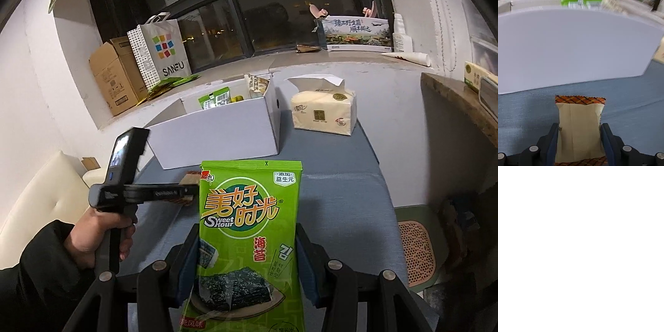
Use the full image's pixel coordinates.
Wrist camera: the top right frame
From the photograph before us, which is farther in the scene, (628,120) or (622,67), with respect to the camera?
(622,67)

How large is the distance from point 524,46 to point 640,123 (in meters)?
0.193

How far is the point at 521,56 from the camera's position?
131 mm

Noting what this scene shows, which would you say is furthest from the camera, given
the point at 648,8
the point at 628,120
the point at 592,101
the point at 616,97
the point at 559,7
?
the point at 648,8

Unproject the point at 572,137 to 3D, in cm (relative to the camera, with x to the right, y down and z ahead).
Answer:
(-0.9, 5.6, 11.3)

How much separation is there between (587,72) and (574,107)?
7.3 centimetres

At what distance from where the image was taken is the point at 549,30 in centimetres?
11.9

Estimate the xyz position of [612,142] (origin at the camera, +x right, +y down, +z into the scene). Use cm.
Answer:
(2.5, 4.6, 8.2)

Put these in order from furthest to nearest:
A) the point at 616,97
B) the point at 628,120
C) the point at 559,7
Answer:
1. the point at 616,97
2. the point at 628,120
3. the point at 559,7

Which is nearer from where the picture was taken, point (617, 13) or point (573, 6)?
point (617, 13)

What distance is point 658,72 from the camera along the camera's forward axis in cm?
26.9

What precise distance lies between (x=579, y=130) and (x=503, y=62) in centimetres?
12.6

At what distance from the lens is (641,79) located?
0.760 ft

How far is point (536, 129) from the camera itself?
0.134 metres

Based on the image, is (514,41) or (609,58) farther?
(609,58)

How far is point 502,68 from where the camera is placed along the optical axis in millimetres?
132

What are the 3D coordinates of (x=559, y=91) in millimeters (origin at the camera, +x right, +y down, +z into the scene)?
(-32, 13, 180)

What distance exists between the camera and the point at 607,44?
157 millimetres

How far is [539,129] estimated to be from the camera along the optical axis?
134 millimetres

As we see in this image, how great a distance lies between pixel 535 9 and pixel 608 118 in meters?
0.163

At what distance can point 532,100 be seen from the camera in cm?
16.2

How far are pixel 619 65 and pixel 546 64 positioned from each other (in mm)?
120

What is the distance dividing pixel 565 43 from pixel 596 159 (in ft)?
0.444
